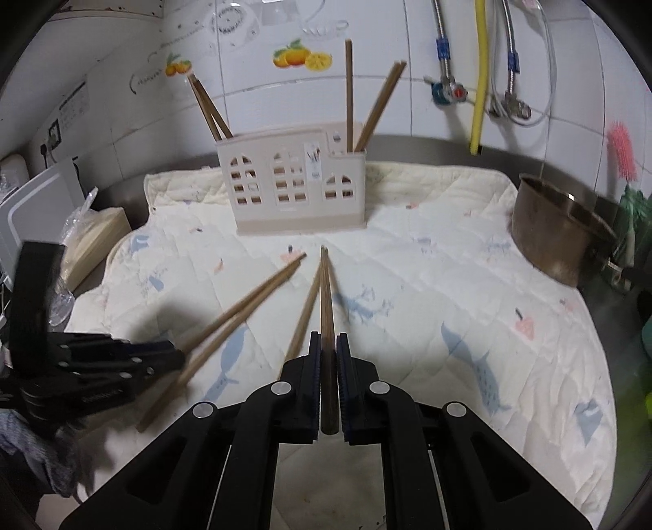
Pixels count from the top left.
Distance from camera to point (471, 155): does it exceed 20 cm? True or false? true
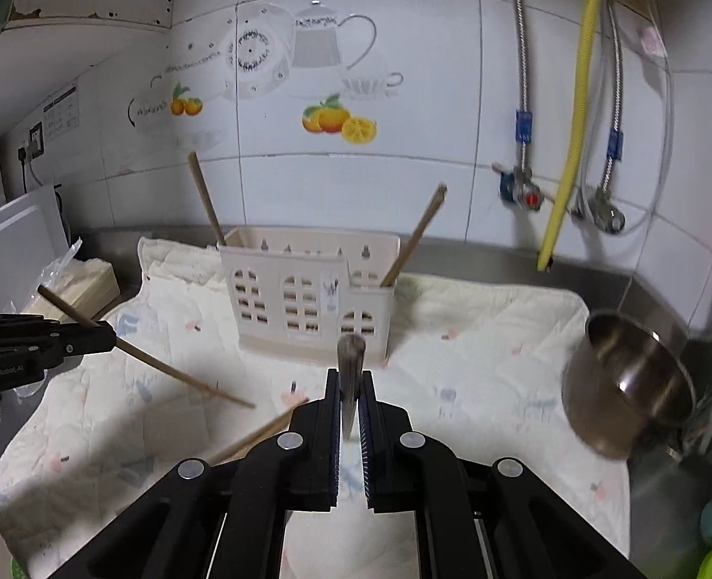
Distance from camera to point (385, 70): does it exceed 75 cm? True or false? false
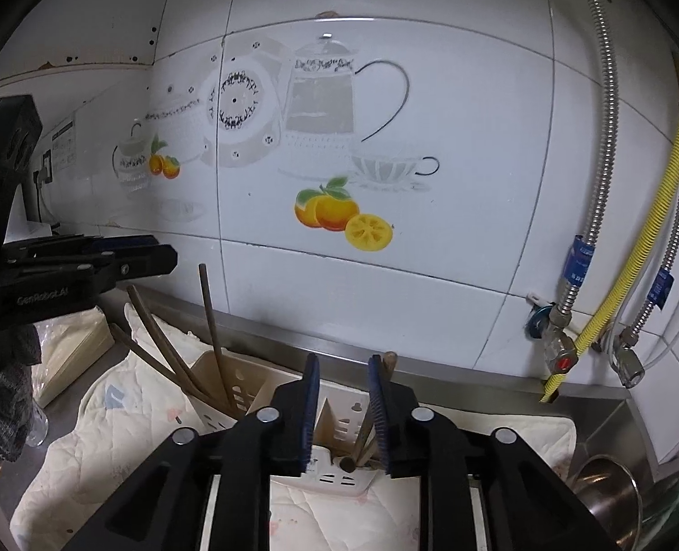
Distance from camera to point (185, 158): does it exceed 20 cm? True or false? true
